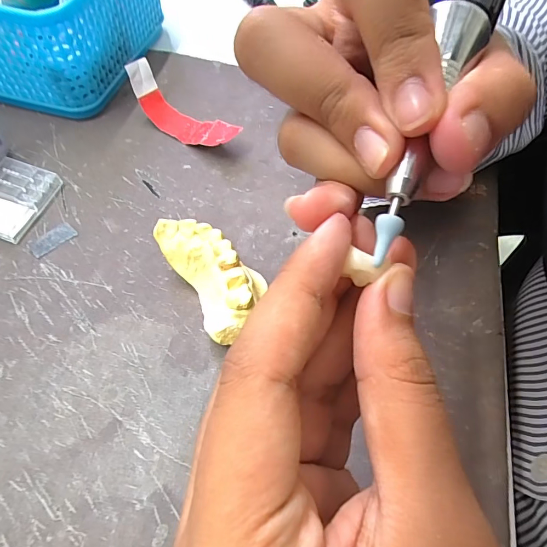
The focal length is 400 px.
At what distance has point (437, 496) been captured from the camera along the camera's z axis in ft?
0.244

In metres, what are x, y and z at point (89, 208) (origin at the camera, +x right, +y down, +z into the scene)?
(-0.103, -0.036, 0.222)

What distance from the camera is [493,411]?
0.593 feet

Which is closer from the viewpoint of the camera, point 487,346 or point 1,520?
point 1,520

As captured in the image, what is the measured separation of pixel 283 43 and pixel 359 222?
0.158ft

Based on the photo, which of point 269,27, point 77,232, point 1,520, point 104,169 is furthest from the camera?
point 104,169

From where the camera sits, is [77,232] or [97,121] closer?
[77,232]

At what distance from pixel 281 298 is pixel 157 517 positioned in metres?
0.122

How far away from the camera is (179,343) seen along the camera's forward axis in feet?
0.613

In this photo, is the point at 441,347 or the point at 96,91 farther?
the point at 96,91

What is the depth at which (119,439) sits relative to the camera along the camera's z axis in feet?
0.542

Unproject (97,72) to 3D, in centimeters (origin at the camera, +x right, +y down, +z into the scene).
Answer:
(-10.8, -12.3, 24.4)

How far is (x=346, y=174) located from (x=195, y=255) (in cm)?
10.8

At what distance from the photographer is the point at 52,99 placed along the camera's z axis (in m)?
0.242

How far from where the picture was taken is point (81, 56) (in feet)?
0.747

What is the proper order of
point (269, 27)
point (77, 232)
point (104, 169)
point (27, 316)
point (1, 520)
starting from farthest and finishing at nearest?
1. point (104, 169)
2. point (77, 232)
3. point (27, 316)
4. point (1, 520)
5. point (269, 27)

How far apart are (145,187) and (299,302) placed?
7.00 inches

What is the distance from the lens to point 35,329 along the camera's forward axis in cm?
18.6

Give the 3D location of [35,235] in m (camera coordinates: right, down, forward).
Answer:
(-0.125, -0.020, 0.209)

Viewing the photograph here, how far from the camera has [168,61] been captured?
0.951ft

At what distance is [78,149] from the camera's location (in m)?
0.244

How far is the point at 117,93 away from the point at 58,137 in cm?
5.1
